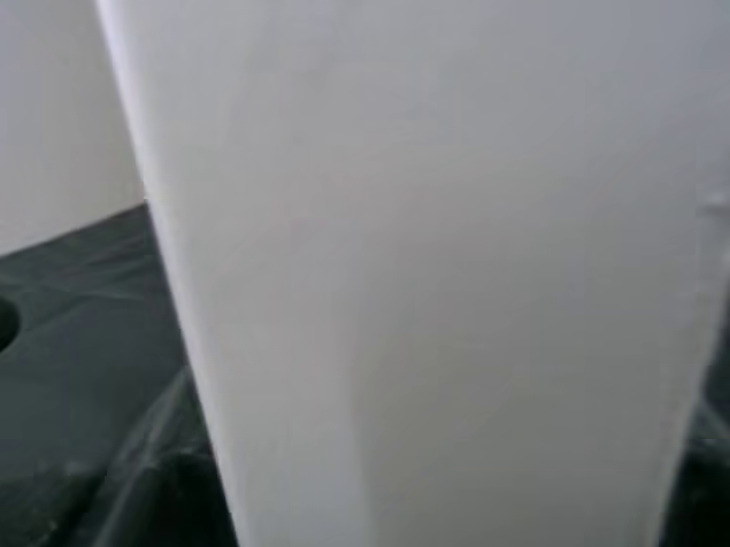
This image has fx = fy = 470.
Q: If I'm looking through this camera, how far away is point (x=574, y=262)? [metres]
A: 0.063 m
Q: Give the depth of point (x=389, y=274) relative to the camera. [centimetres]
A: 6.2 cm
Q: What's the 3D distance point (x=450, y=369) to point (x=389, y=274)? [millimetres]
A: 23 mm
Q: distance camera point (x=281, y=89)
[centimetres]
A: 4.7 cm
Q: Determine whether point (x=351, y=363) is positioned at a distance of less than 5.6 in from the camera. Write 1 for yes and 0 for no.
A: 1
